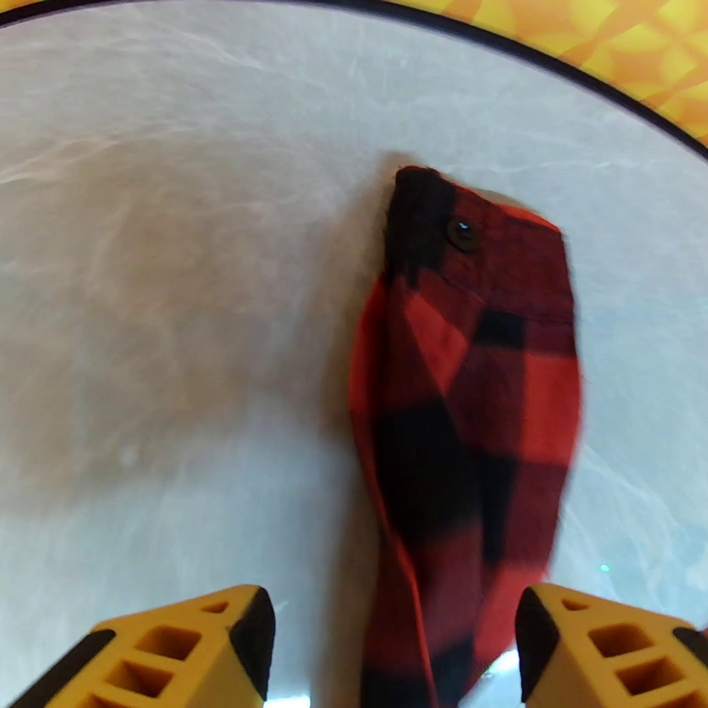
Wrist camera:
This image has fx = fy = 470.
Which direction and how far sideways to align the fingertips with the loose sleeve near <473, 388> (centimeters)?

3.7 centimeters to the right

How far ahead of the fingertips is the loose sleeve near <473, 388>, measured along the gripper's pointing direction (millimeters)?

64 millimeters

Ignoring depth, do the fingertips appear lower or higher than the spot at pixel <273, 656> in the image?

higher

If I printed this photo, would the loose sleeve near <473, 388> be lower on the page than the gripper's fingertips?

no

